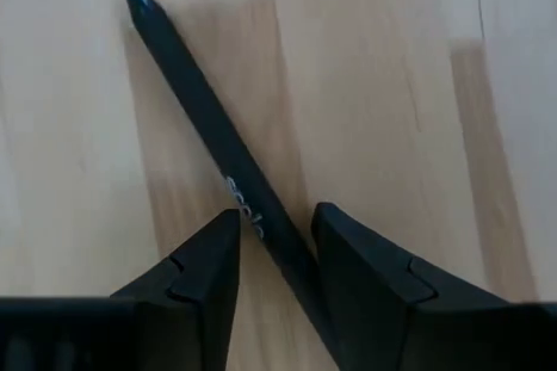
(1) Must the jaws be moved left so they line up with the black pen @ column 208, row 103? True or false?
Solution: True.
